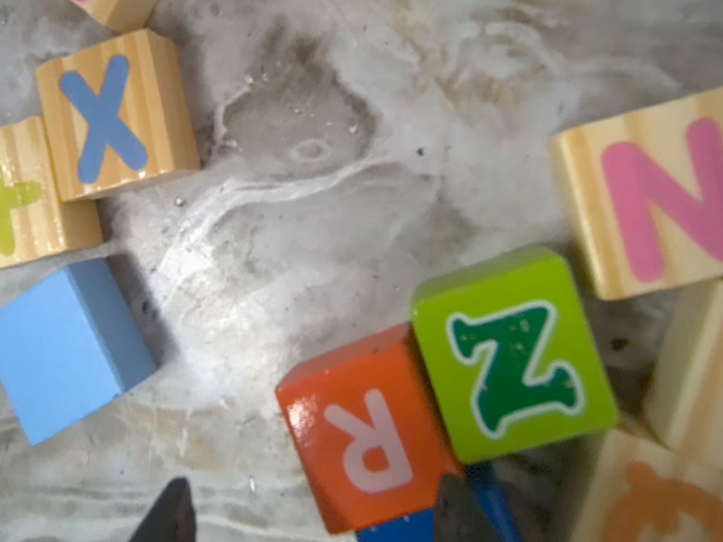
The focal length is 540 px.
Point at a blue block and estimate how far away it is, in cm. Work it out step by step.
Location: (65, 340)
Edge pixels: (36, 286), (96, 410)
Span in pixels = sqrt((96 - 36)**2 + (410 - 286)**2) = 138 px
Physical span ~ 2.9 cm
Distance from the camera = focal length * physical span / span in pixels = 540 * 2.9 / 138 = 11.3 cm
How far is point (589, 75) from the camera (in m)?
0.110
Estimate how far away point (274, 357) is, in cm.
12.6
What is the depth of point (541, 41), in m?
0.111
